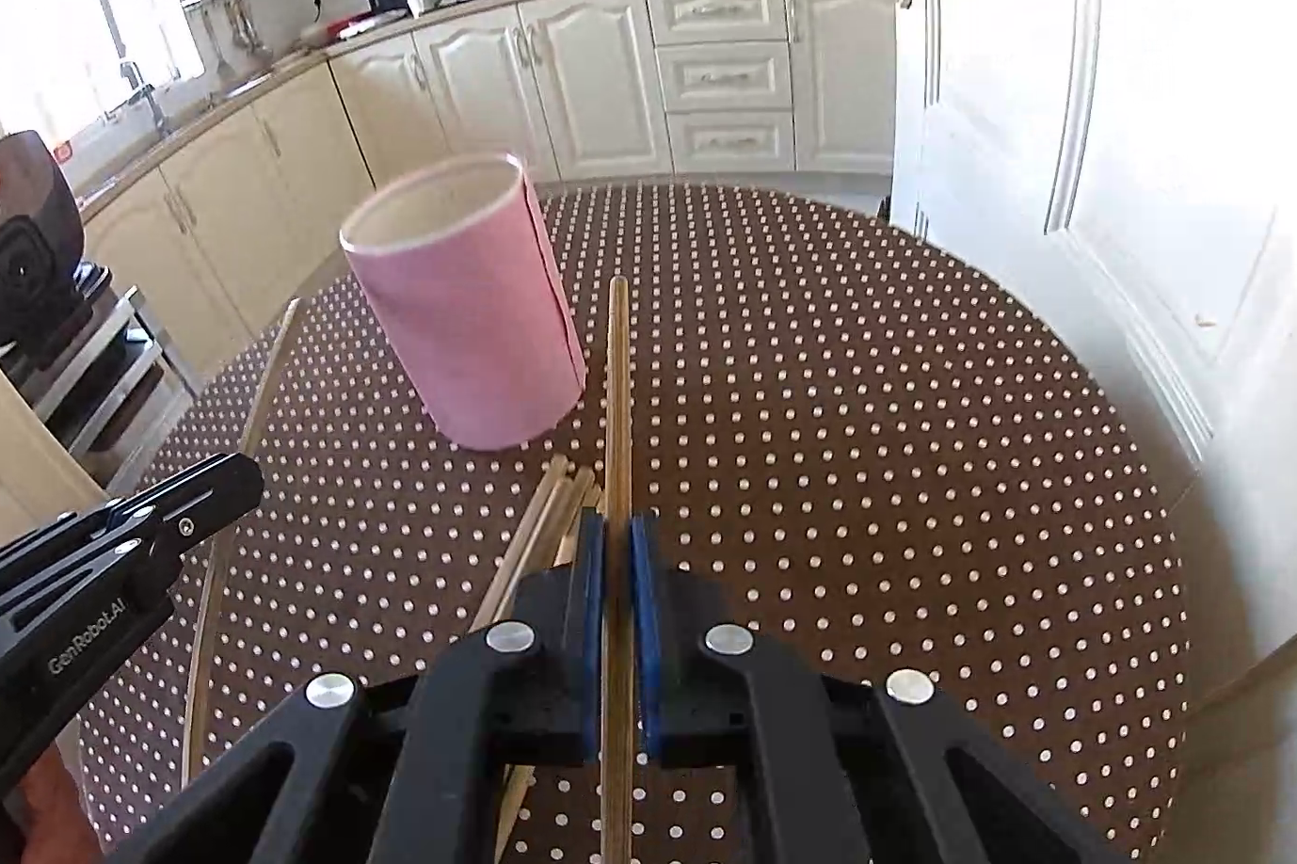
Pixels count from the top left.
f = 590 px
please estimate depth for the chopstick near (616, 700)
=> 10.4 cm
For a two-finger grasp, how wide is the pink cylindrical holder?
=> 7.6 cm
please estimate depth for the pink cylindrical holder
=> 19.3 cm
